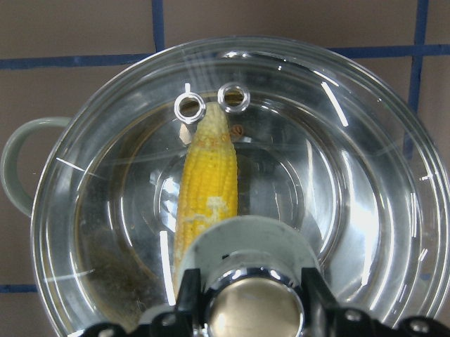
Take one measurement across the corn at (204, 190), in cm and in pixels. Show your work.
True size ≈ 4.3 cm
Edge pixels: (180, 188), (237, 194)
Size in pixels = sqrt((237 - 180)^2 + (194 - 188)^2) = 57 px
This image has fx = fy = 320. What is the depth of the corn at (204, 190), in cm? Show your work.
Depth = focal length * true size / size in pixels = 320 * 4.3 / 57 = 24.1 cm
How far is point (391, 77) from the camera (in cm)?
30.6
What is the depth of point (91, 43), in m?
0.301
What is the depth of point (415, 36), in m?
0.298
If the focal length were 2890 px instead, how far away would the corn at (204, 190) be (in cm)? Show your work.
Depth = focal length * true size / size in pixels = 2890 * 4.3 / 57 = 218.0 cm
